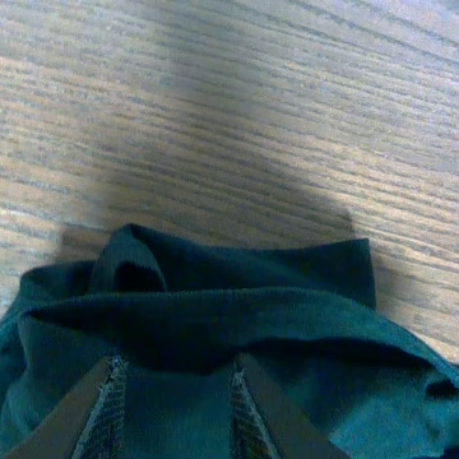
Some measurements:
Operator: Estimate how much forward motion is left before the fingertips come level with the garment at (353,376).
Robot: To be level with the garment at (353,376), the gripper must still advance 2.9 cm.
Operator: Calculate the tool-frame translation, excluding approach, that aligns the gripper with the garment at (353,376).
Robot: The sideways and vertical offset from the gripper's axis to the garment at (353,376) is 6.1 cm to the right and 2.9 cm down.
